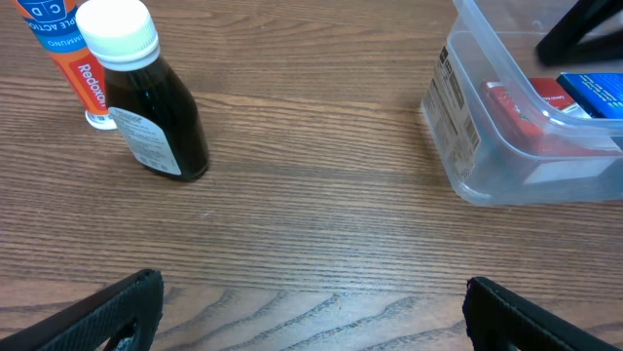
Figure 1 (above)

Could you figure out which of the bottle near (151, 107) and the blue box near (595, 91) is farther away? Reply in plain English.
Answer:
Comparing how far the bottle near (151, 107) and the blue box near (595, 91) are from the camera, the farther is the blue box.
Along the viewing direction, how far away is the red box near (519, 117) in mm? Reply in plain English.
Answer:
The z-distance from the camera to the red box near (519, 117) is 171 mm.
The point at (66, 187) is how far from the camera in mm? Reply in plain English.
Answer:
The point at (66, 187) appears at a camera distance of 210 mm.
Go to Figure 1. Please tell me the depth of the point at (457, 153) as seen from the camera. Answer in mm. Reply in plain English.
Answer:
From the lens, the point at (457, 153) is about 230 mm away.
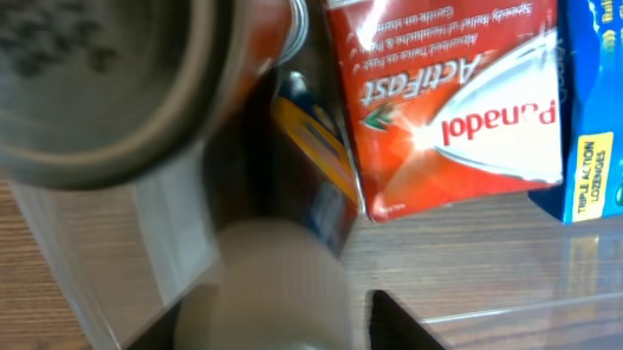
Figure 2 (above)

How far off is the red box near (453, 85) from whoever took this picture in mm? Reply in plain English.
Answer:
Measured from the camera, the red box near (453, 85) is 131 mm away.
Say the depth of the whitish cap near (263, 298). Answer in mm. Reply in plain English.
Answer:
Relative to the camera, the whitish cap near (263, 298) sits at a depth of 67 mm.
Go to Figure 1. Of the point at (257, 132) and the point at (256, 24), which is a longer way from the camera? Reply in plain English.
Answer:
Ranking the point at (257, 132) and the point at (256, 24) by depth, the farther comes out as the point at (256, 24).
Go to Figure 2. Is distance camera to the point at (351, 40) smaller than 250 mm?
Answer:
Yes
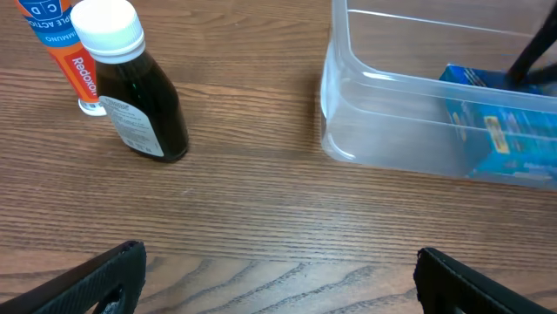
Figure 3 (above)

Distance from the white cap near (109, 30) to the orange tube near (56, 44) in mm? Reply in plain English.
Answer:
The vector from the orange tube near (56, 44) to the white cap near (109, 30) has a length of 84 mm.
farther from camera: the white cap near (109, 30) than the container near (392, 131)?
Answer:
No
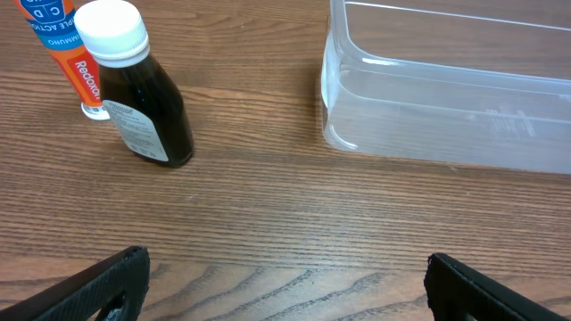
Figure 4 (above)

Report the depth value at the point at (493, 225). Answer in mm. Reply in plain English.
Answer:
From the lens, the point at (493, 225) is about 223 mm away.
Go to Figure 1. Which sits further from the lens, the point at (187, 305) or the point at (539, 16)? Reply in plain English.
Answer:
Of the point at (539, 16) and the point at (187, 305), the one with the larger depth is the point at (539, 16).
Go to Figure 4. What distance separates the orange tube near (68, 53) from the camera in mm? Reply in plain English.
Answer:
Relative to the camera, the orange tube near (68, 53) sits at a depth of 192 mm.
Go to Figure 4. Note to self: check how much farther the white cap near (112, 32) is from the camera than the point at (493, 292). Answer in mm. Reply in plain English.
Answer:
Behind the point at (493, 292), at a greater camera distance, sits the white cap near (112, 32), by 69 mm.
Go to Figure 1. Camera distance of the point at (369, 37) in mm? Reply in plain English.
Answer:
The distance from the camera to the point at (369, 37) is 339 mm.
